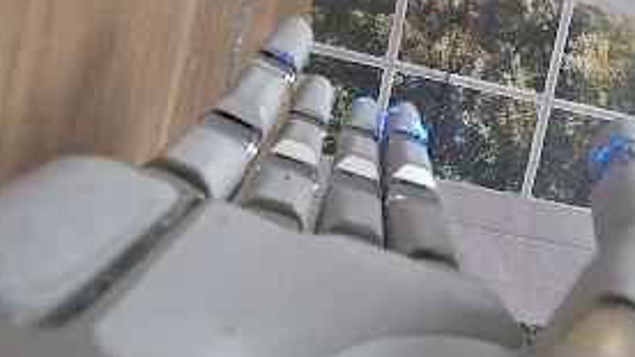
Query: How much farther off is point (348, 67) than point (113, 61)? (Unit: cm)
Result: 38 centimetres.
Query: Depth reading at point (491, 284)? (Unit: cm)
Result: 64 centimetres.
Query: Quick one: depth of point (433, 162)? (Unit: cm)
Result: 61 centimetres.
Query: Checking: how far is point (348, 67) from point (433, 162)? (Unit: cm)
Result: 15 centimetres.
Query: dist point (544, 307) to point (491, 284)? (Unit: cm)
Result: 8 centimetres.
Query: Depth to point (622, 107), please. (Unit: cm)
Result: 56 centimetres.
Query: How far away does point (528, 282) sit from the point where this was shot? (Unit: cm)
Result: 63 centimetres.
